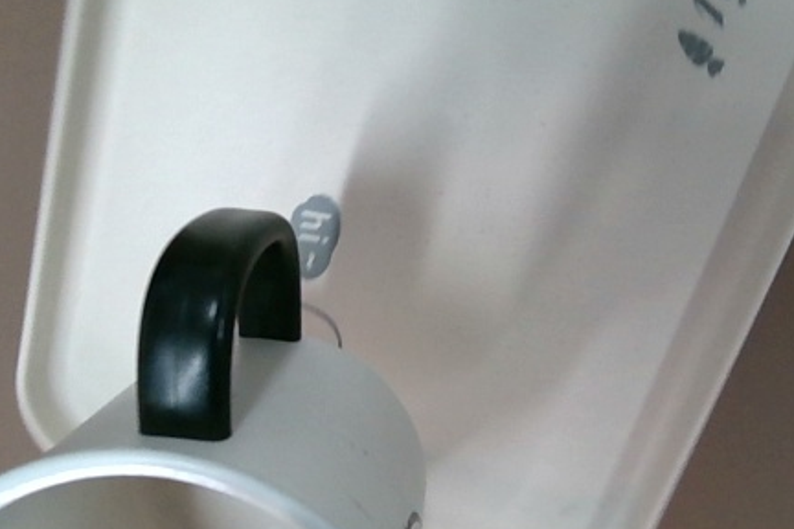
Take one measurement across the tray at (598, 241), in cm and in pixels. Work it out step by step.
True span ≈ 23.9 cm
Opposite edges: (49, 145), (786, 244)
Span in pixels = sqrt((786 - 49)^2 + (244 - 145)^2) = 744 px
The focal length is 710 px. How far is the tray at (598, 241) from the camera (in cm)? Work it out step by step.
Depth = focal length * true span / span in pixels = 710 * 23.9 / 744 = 22.8 cm
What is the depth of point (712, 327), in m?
0.240
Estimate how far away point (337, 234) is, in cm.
23.3
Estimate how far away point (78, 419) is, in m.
0.252
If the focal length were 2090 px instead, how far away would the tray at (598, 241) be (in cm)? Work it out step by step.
Depth = focal length * true span / span in pixels = 2090 * 23.9 / 744 = 67.1 cm
